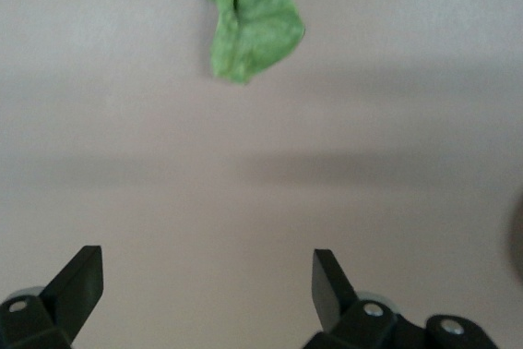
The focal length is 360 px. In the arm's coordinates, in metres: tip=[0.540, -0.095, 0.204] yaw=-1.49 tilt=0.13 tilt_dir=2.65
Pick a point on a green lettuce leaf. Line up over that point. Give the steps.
Green lettuce leaf: pixel (259, 30)
Going straight down, the gripper lands at: (235, 150)
Error right in the picture ≈ 0.026 m
Error up in the picture ≈ 0.119 m
Picture right, in the arm's axes = (cos(yaw), sin(yaw)) = (cos(-1.49), sin(-1.49)) = (0.081, -0.997)
Picture up, in the arm's axes = (-sin(yaw), cos(yaw)) = (0.997, 0.081)
Move = error right · picture right + error up · picture up = 0.026 · (0.081, -0.997) + 0.119 · (0.997, 0.081) = (0.121, -0.016) m
Target = tip + move = (0.540, -0.095) + (0.121, -0.016) = (0.661, -0.111) m
Distance to move = √(0.121² + (-0.016)²) = 0.122 m
Lined up already (within 0.02 m)? 0.122 ≥ 0.02, so no
